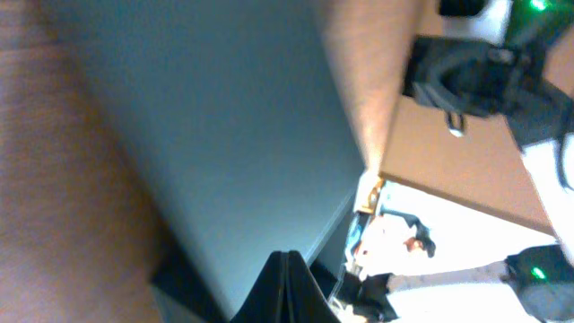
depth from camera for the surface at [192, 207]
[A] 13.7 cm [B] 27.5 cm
[A] 13.7 cm
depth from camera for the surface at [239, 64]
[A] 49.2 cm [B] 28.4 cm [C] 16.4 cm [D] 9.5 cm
[C] 16.4 cm
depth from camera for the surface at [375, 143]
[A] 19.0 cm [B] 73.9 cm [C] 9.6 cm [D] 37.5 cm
[B] 73.9 cm
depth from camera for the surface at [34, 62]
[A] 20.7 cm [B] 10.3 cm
[B] 10.3 cm
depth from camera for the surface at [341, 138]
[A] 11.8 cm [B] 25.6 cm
[B] 25.6 cm
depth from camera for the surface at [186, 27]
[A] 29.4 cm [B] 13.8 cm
[B] 13.8 cm
